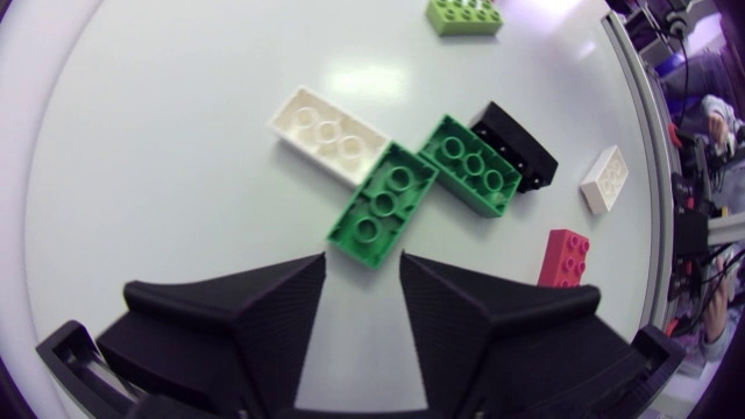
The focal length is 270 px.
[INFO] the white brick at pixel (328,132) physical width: 0.033 m.
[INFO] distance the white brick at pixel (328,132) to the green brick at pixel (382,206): 0.050 m.
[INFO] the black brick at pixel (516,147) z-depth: 0.137 m.
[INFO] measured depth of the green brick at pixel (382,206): 0.139 m.
